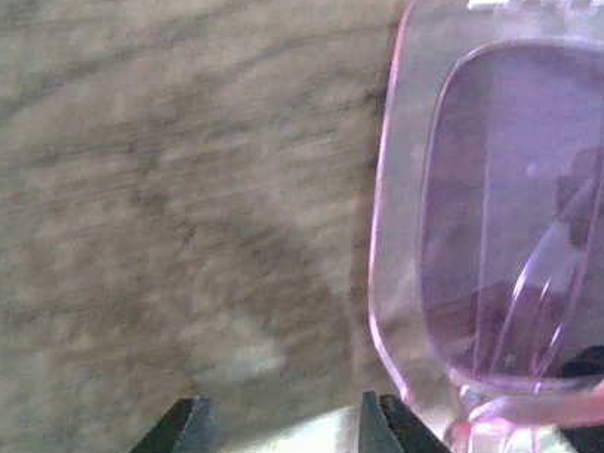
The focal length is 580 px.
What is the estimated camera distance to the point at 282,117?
0.091m

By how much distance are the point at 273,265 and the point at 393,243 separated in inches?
0.85

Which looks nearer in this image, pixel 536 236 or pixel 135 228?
pixel 135 228

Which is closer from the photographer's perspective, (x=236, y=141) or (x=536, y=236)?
(x=236, y=141)

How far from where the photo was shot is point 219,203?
9.0cm

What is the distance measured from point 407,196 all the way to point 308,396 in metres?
0.039

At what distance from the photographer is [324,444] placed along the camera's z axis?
10.6cm

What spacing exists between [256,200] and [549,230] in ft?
0.189

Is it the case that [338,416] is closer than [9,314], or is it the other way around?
[9,314]

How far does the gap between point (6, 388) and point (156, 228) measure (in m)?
0.033

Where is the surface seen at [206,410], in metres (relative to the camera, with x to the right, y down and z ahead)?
(-0.015, 0.029, 0.090)

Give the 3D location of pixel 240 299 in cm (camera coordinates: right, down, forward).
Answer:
(-1.0, 1.2, 9.5)

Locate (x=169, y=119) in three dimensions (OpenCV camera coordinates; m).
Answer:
(-0.020, -0.016, 0.085)

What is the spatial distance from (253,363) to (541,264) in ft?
0.189

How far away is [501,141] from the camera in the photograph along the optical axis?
10.3cm

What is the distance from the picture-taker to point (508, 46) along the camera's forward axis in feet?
0.328

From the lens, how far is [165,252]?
89 mm

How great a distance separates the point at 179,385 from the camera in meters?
0.095

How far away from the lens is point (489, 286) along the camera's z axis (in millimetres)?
109

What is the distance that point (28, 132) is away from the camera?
0.080 meters
